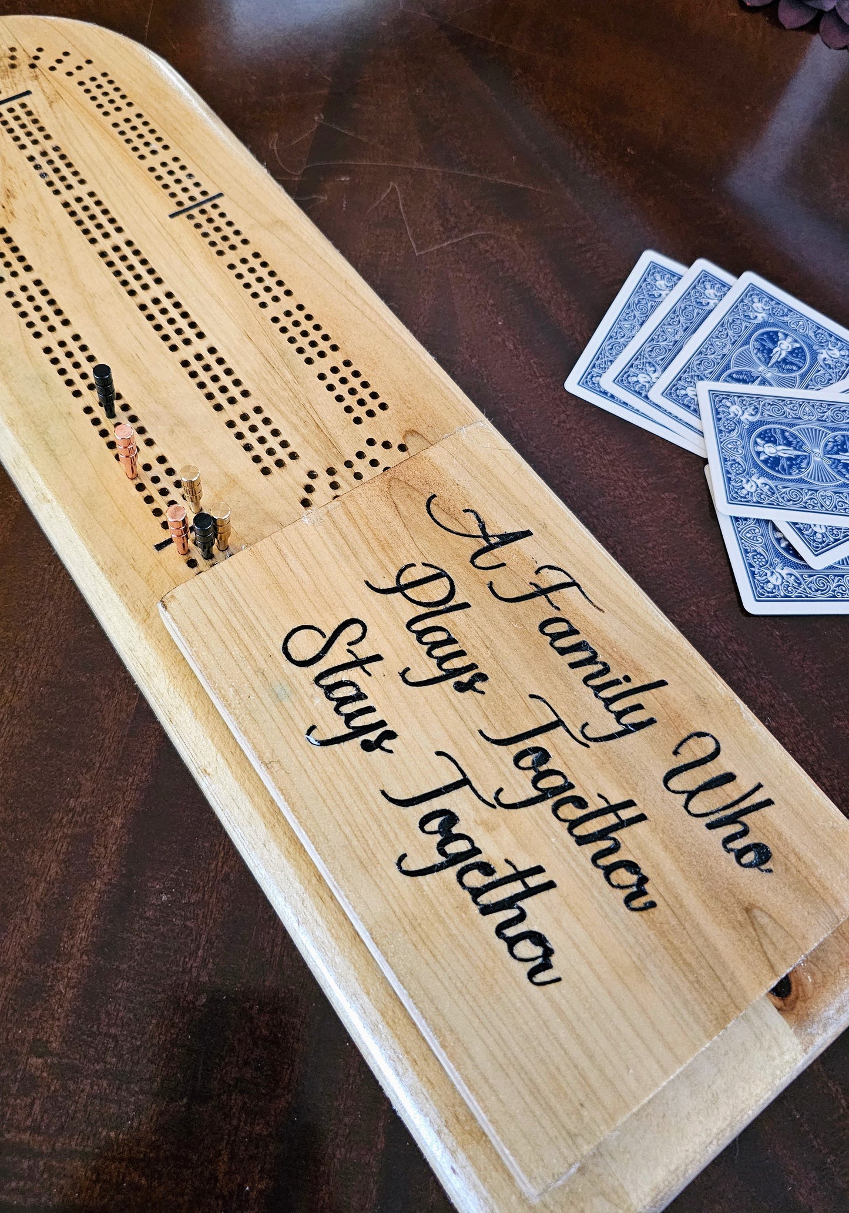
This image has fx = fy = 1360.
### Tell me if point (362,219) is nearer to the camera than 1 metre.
Yes

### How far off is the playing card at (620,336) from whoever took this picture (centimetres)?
51.0 centimetres, roughly.

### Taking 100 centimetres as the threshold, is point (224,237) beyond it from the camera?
No

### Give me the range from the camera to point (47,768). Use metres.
Somewhere near 0.420 metres.

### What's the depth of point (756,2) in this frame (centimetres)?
I'd say 59.7 centimetres.

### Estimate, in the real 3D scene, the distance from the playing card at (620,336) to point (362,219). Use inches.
Straight line: 4.4 inches.

